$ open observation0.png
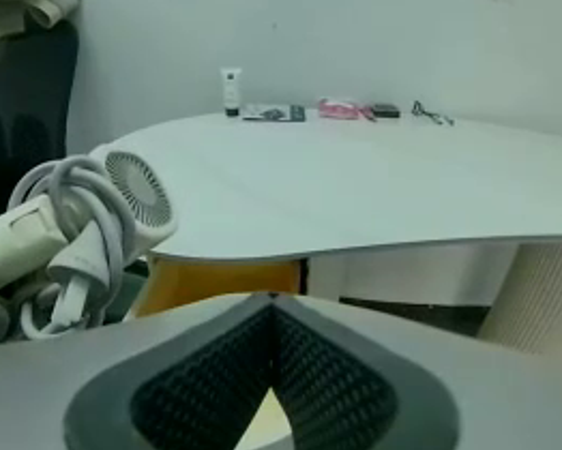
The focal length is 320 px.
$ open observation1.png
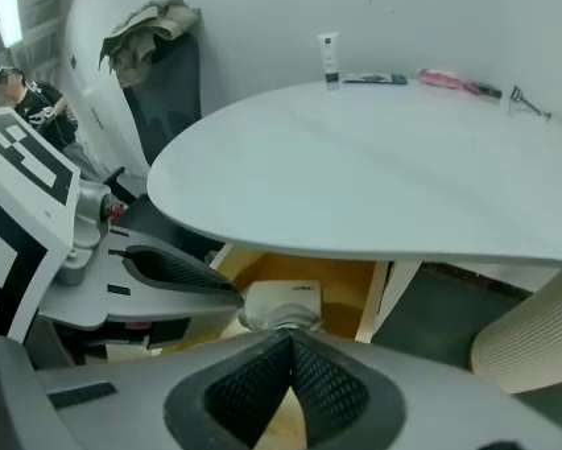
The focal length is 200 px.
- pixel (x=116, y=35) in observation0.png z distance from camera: 30.5 in.
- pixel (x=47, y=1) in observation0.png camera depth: 22.7 in.
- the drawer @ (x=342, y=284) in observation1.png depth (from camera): 11.8 in.
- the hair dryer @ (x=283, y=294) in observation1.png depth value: 9.0 in.
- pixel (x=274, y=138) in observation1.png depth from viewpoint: 8.1 in.
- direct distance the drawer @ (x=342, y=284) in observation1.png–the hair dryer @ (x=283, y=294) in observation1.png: 4.7 in.
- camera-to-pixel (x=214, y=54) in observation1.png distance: 25.4 in.
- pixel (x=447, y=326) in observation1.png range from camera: 22.5 in.
